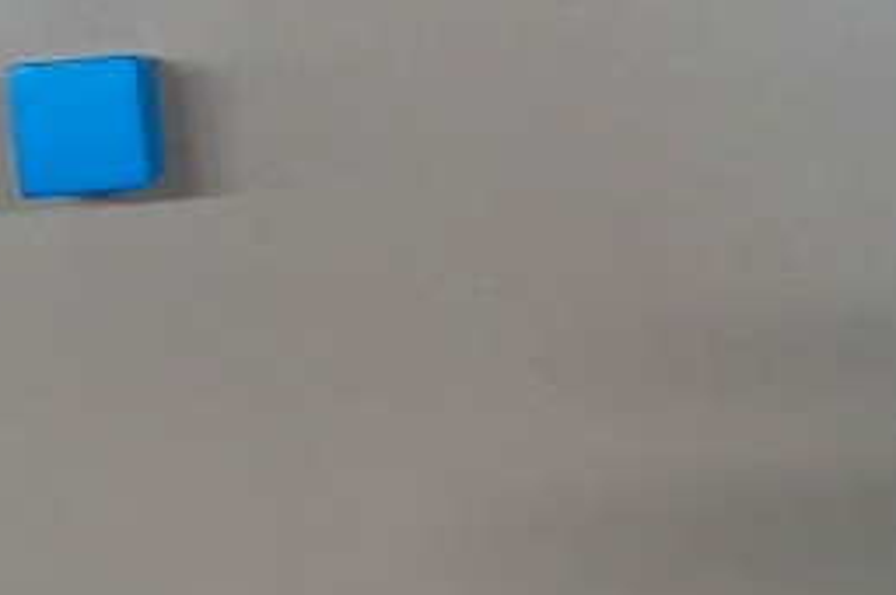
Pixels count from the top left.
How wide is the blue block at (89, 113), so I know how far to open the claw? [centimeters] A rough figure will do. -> 5
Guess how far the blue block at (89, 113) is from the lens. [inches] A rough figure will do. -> 20
